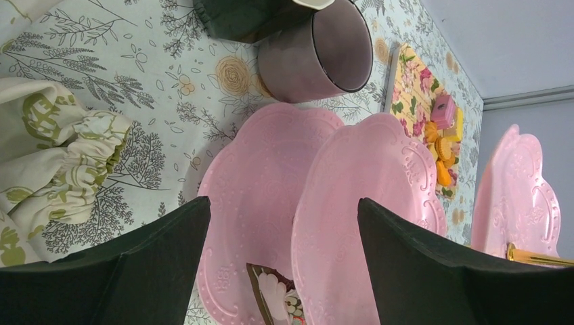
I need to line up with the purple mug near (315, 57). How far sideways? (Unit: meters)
I'd say 0.025 metres to the right.
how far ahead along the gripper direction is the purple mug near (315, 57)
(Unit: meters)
0.145 metres along the approach axis.
